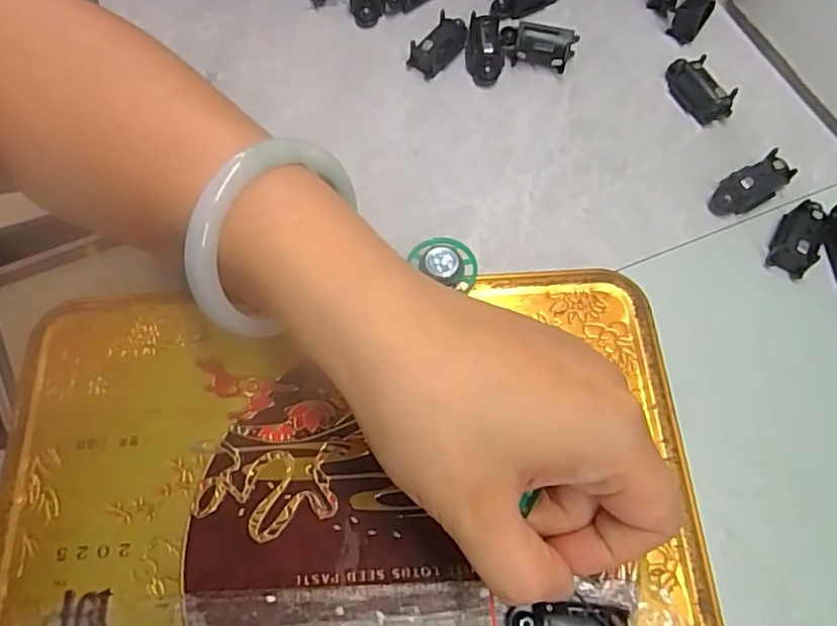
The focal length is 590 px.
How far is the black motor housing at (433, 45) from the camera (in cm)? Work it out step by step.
Endpoints: (461, 18), (412, 68)
Actual span ≈ 3.4 cm
Span in pixels = √((461 − 412)² + (68 − 18)²) = 70 px
Depth = focal length × actual span ÷ span in pixels = 590 × 3.4 ÷ 70 = 28.7 cm
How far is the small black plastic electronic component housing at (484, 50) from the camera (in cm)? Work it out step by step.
Endpoints: (485, 15), (484, 87)
Actual span ≈ 3.5 cm
Span in pixels = √((485 − 484)² + (87 − 15)²) = 72 px
Depth = focal length × actual span ÷ span in pixels = 590 × 3.5 ÷ 72 = 28.7 cm
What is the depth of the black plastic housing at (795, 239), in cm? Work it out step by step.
Endpoints: (817, 202), (784, 271)
Actual span ≈ 3.2 cm
Span in pixels = √((817 − 784)² + (271 − 202)²) = 76 px
Depth = focal length × actual span ÷ span in pixels = 590 × 3.2 ÷ 76 = 24.8 cm
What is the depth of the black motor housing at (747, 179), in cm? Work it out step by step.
Endpoints: (709, 211), (787, 164)
Actual span ≈ 4.0 cm
Span in pixels = √((787 − 709)² + (211 − 164)²) = 91 px
Depth = focal length × actual span ÷ span in pixels = 590 × 4.0 ÷ 91 = 25.9 cm
